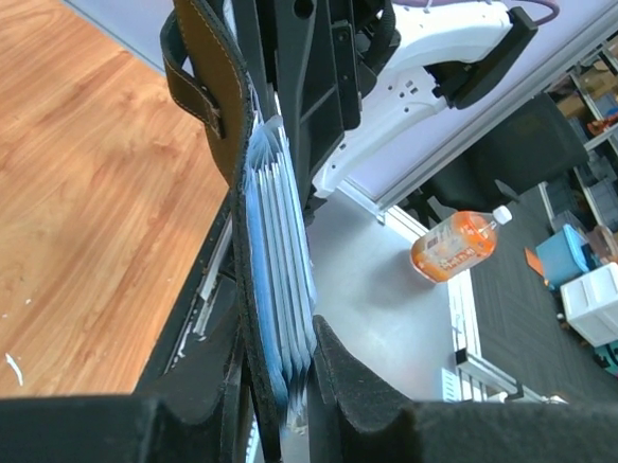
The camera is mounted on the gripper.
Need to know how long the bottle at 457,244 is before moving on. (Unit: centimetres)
21 centimetres.
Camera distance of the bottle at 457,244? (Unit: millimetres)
875 millimetres.
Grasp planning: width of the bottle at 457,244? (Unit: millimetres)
102 millimetres.
